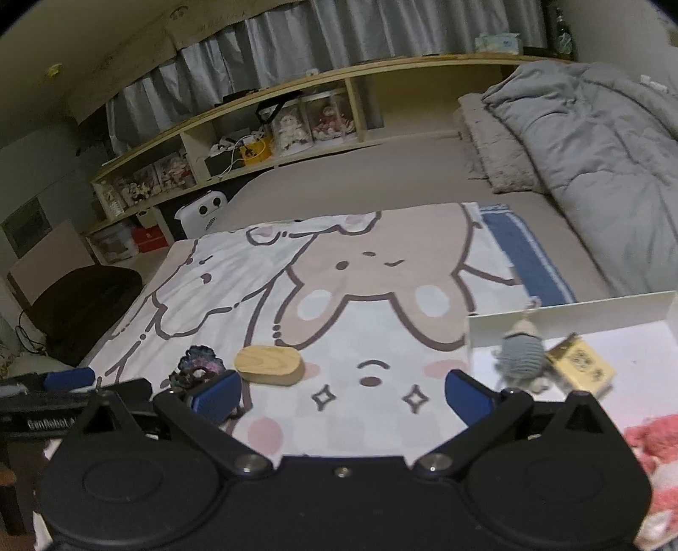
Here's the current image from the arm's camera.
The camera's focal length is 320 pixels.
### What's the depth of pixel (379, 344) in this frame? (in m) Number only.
0.39

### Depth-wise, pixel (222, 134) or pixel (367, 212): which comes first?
pixel (367, 212)

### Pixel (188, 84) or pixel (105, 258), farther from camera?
pixel (105, 258)

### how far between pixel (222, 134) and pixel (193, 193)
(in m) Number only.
0.32

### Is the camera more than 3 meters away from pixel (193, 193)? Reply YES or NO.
NO

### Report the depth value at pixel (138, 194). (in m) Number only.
1.36

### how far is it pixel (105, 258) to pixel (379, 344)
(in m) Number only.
1.98

